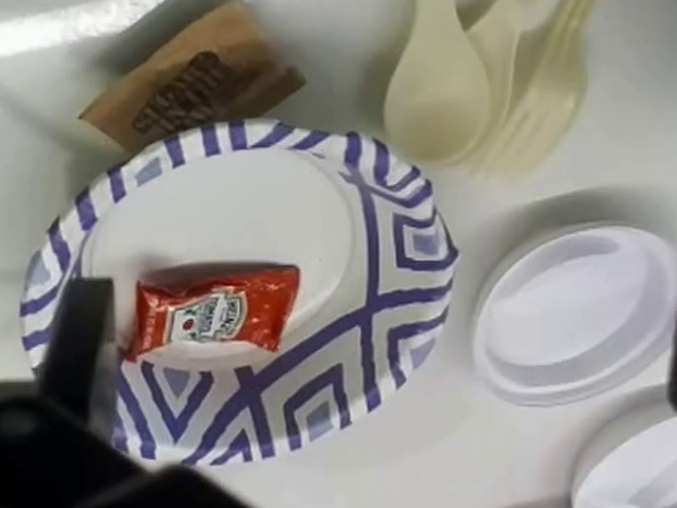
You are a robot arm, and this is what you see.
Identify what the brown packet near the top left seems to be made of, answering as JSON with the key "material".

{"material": "paper"}

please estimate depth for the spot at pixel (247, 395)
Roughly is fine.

around 43 centimetres

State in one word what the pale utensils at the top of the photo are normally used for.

Eating

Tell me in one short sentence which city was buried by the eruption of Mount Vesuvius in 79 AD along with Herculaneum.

Pompeii was buried by the eruption along with Herculaneum.

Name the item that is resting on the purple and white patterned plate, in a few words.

a red ketchup packet

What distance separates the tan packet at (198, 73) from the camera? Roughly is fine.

around 33 centimetres

